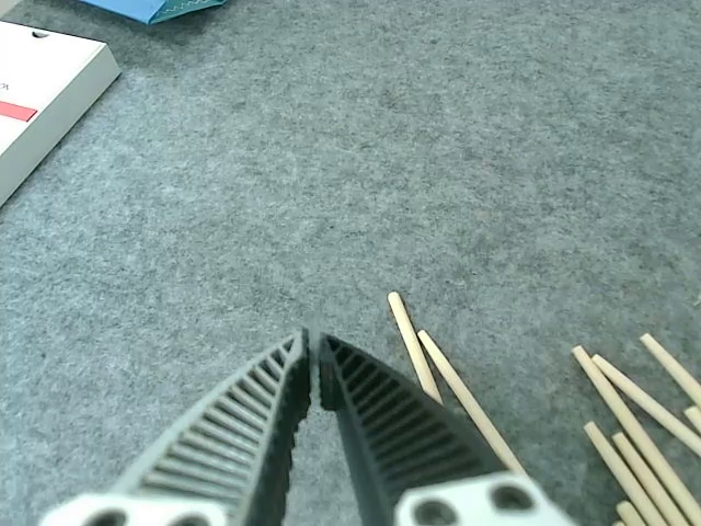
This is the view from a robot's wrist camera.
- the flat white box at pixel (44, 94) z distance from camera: 290 mm
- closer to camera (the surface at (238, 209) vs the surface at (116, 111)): the surface at (238, 209)
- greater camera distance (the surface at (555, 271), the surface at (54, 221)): the surface at (54, 221)
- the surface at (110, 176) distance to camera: 283 mm
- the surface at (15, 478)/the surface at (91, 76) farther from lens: the surface at (91, 76)
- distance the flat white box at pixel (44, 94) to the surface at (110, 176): 65 mm
